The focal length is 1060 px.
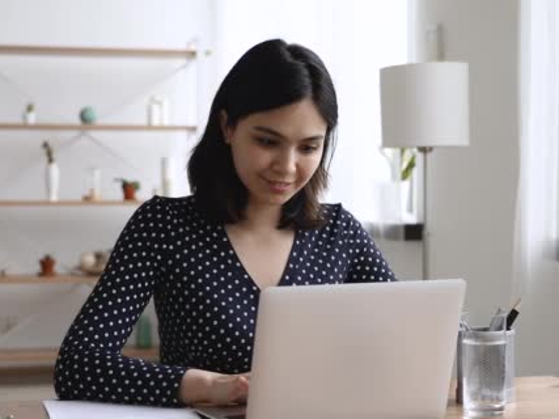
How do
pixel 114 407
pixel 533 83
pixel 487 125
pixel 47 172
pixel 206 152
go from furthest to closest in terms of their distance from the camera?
pixel 47 172
pixel 487 125
pixel 533 83
pixel 206 152
pixel 114 407

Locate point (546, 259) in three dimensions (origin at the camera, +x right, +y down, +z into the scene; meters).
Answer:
(0.77, 0.15, 3.05)

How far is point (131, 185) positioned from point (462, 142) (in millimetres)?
2462

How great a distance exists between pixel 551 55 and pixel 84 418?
2.01 m

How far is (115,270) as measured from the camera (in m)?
1.71

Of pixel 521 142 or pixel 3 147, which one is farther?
pixel 3 147

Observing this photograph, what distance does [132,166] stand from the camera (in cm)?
556

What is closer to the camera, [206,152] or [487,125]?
[206,152]

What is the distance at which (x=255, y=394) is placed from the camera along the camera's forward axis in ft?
4.09

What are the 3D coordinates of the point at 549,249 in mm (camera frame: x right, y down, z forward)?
(773, 115, 3027)

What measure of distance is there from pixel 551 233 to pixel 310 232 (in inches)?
52.4

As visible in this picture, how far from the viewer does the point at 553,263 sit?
3.06 meters

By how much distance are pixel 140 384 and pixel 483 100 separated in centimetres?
231

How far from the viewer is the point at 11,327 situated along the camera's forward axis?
5546mm

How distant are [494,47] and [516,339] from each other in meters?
0.97

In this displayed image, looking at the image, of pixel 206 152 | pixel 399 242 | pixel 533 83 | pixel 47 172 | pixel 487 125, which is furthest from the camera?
pixel 47 172

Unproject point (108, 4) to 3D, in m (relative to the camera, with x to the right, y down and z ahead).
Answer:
(-0.90, -1.08, 5.58)

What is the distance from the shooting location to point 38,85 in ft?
18.1

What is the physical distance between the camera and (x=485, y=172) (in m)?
3.60

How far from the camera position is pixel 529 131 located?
3028 mm

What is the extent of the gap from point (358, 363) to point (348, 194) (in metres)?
3.35

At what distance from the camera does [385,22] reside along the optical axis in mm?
4523
